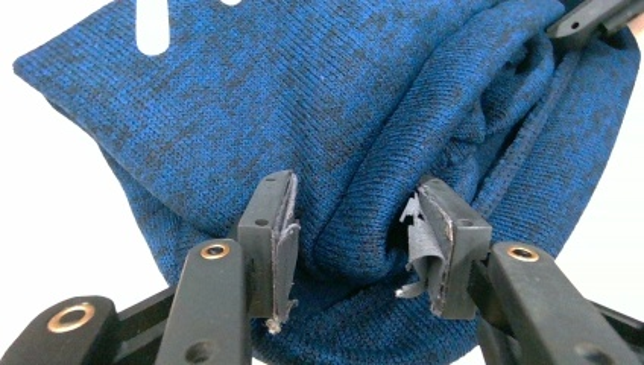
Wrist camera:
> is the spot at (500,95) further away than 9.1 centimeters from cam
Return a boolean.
True
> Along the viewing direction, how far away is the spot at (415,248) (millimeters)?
84 millimeters.
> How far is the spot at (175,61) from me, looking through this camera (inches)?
5.3 inches.
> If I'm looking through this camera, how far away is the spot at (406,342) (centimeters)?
9.5 centimeters.
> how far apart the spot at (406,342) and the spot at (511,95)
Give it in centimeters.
10.7 centimeters.
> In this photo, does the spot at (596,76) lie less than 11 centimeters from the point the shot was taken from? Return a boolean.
False
